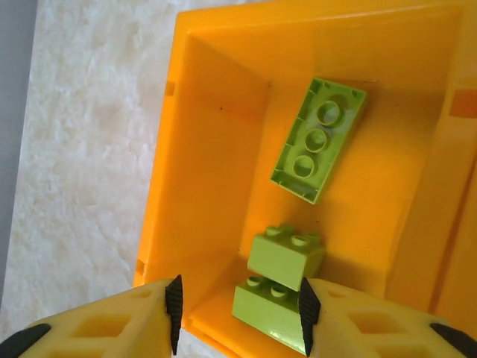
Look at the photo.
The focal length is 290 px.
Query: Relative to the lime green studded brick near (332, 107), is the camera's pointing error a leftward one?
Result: Yes
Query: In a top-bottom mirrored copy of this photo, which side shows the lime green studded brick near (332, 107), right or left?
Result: Right
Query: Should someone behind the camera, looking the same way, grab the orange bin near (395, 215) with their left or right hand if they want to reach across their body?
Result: Left
